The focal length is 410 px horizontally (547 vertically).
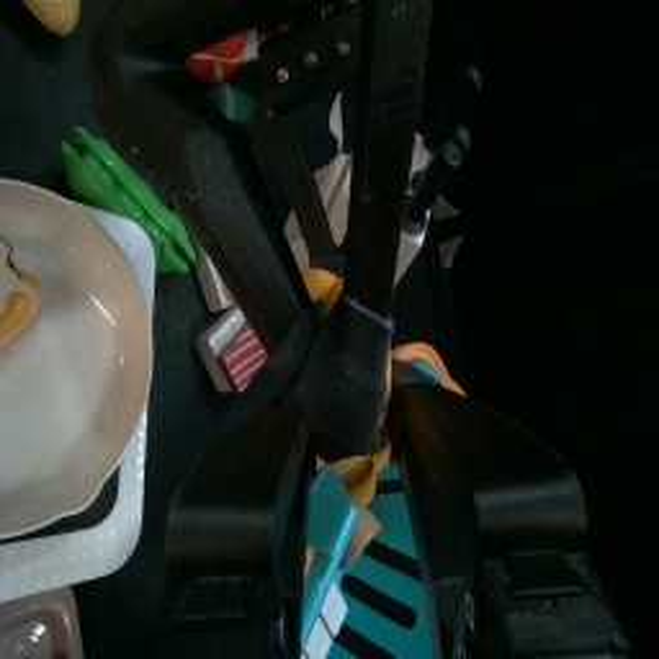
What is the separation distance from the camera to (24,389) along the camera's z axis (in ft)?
0.65

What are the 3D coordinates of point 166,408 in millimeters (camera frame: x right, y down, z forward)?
(-117, 43, 286)

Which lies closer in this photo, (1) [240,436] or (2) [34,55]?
(1) [240,436]

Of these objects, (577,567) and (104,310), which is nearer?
(577,567)

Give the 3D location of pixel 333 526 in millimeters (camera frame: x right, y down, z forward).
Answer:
(1, 82, 221)

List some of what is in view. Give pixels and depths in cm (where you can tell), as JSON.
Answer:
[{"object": "white plate", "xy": [52, 387], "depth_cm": 20.5}, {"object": "squash", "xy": [387, 387]}]

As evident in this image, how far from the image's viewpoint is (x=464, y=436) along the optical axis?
8.8cm

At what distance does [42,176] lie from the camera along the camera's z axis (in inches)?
9.59

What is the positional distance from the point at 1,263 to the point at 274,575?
0.626 ft

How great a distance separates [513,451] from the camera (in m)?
0.08

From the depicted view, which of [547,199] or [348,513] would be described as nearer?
[348,513]

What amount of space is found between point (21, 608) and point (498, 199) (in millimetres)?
537

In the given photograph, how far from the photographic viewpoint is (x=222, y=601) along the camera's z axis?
0.07 m

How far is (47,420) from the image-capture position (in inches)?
7.96

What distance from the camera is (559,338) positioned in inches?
19.18

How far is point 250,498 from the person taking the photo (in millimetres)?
73
